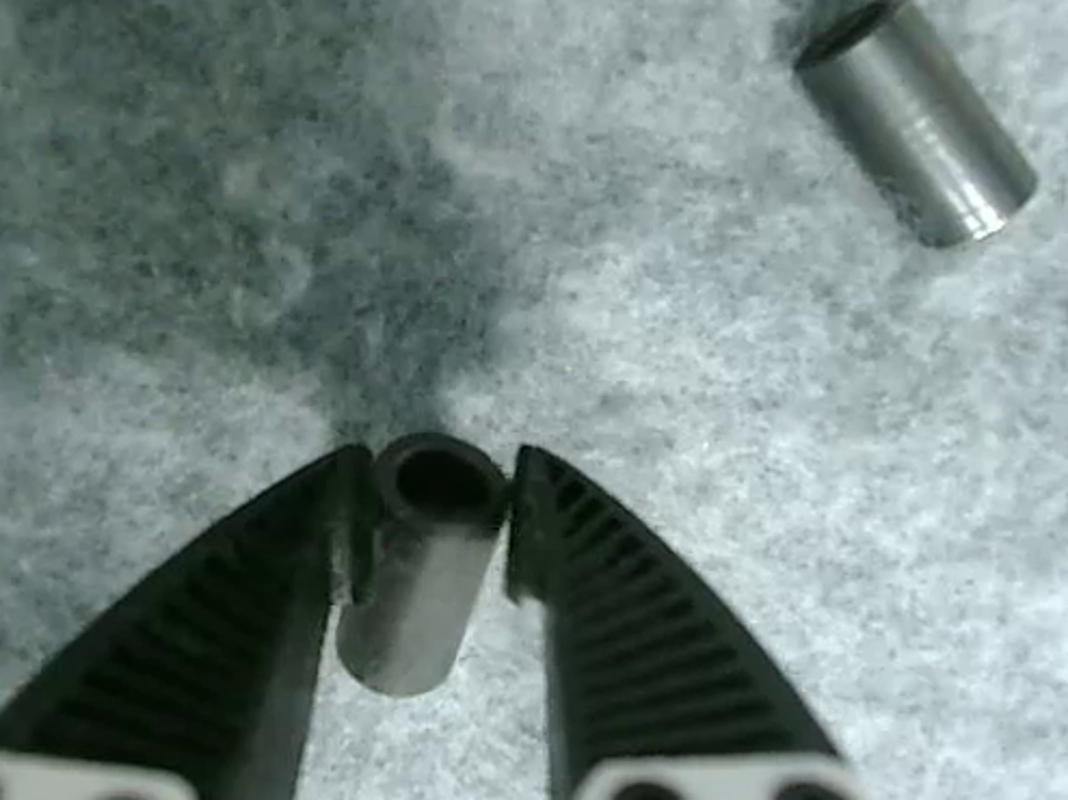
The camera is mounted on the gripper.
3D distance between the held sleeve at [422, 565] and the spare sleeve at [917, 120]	90 mm
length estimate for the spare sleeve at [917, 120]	37 mm
